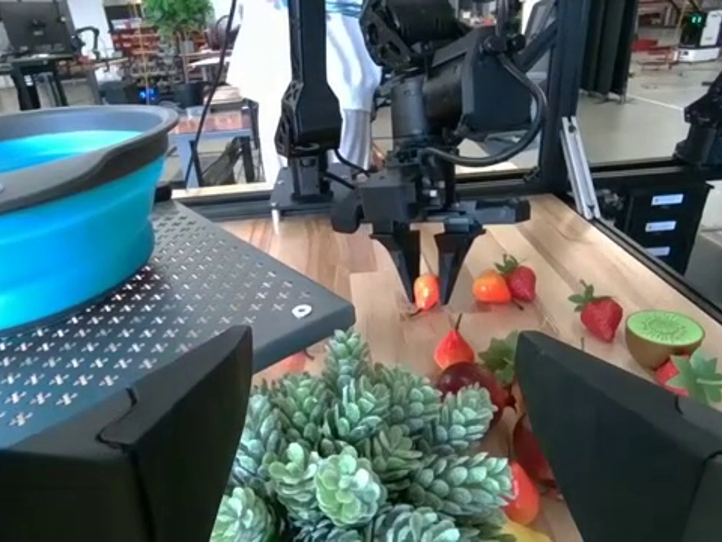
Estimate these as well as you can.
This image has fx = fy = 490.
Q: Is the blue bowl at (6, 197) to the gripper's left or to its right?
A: left
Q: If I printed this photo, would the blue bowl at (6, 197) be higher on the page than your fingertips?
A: yes
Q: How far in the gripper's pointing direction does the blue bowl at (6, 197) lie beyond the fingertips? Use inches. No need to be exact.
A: 3
